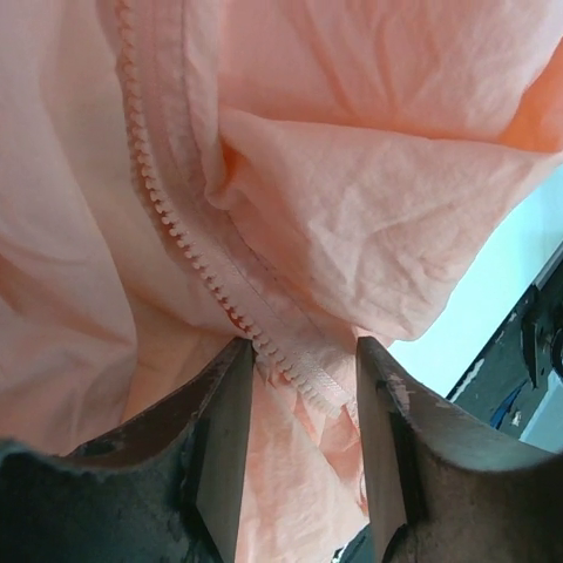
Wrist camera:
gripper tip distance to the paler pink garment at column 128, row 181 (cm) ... 6.7
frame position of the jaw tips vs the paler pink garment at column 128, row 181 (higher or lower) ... lower
